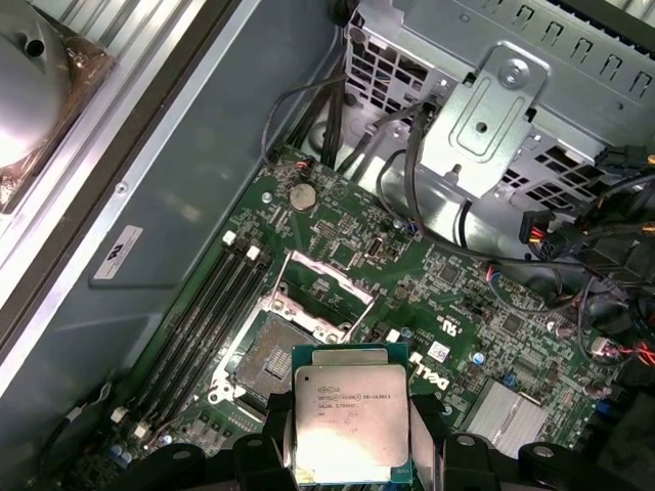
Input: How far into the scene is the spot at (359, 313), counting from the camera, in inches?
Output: ~11.8in
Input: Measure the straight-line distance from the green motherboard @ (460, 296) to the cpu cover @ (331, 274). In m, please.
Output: ~0.097m
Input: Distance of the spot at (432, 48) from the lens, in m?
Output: ~0.231m
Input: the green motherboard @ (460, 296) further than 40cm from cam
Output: no
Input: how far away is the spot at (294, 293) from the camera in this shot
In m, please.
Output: ~0.301m
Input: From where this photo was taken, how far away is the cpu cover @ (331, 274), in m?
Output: ~0.300m
